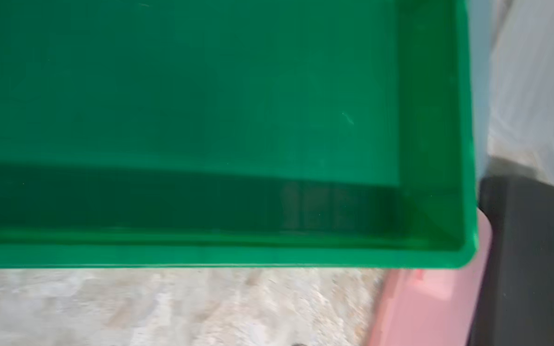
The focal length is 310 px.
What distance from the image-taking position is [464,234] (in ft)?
0.740

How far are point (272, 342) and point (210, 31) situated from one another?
22.7cm

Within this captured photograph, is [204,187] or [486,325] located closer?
[204,187]

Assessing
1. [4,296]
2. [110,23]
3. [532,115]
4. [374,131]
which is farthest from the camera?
[532,115]

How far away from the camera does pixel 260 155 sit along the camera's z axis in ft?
0.795

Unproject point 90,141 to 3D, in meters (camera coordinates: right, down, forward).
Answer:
(-0.129, -0.020, 0.205)

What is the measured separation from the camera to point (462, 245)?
22.5 centimetres

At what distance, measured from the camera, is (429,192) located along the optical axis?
25.3cm

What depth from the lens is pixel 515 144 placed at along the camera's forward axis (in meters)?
0.332

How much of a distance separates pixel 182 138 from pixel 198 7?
97 millimetres

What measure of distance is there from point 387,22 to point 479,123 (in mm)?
128

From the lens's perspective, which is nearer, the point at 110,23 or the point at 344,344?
the point at 110,23

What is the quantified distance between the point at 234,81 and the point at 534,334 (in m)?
0.324

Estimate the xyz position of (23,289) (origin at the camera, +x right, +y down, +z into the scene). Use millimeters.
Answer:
(-165, 71, 183)

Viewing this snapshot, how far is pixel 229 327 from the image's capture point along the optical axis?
0.726ft

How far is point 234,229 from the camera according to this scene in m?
0.229

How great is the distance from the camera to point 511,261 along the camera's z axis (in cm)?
29.2

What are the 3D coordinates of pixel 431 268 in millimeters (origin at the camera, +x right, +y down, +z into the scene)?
(99, 59, 212)

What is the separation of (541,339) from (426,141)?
0.644ft

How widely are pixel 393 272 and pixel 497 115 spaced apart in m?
0.182

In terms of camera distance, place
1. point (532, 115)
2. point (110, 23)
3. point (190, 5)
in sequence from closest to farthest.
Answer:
1. point (110, 23)
2. point (190, 5)
3. point (532, 115)

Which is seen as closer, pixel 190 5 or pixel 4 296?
pixel 4 296

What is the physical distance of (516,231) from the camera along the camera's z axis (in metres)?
0.298
